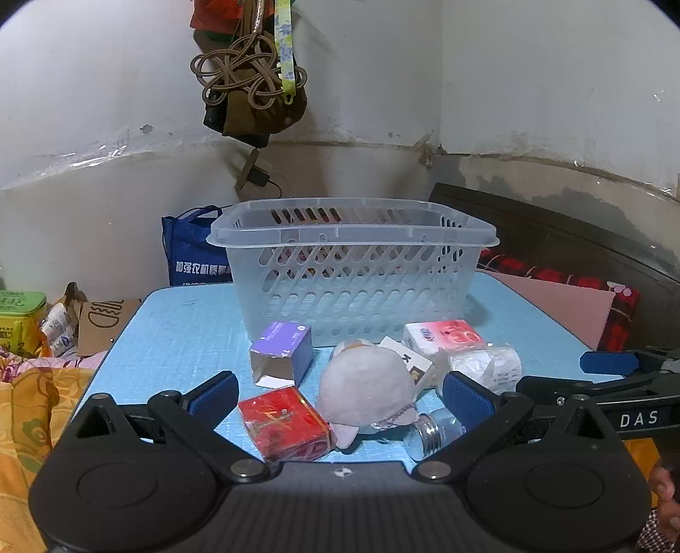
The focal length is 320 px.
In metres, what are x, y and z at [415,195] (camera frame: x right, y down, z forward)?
(0.326, -0.477, 1.301)

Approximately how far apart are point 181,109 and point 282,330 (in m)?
0.854

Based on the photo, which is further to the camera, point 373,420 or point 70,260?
point 70,260

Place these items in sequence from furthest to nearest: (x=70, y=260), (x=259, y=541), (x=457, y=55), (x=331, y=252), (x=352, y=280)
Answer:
(x=457, y=55) → (x=70, y=260) → (x=352, y=280) → (x=331, y=252) → (x=259, y=541)

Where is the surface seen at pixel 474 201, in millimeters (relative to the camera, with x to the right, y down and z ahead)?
(536, -409, 1135)

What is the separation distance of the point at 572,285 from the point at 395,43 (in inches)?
43.82

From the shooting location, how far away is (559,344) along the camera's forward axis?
327 mm

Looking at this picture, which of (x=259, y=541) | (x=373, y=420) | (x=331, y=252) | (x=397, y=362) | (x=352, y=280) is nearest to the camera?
(x=259, y=541)

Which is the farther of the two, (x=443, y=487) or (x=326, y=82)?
(x=326, y=82)

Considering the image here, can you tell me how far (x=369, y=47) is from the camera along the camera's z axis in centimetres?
91.2

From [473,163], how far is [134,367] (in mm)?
1327

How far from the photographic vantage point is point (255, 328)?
0.300 metres

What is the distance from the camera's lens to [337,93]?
37.30 inches

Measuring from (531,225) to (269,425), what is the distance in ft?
3.551

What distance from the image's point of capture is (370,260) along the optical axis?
273mm

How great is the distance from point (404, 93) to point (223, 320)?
1196 millimetres

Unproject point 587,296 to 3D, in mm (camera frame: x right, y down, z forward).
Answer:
(668, -21, 665)

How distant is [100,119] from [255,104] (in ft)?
1.612

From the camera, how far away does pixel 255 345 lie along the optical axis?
252 mm

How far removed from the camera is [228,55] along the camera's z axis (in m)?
0.569

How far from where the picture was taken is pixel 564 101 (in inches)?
28.03

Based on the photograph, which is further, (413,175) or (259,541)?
(413,175)

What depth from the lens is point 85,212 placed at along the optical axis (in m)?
0.679
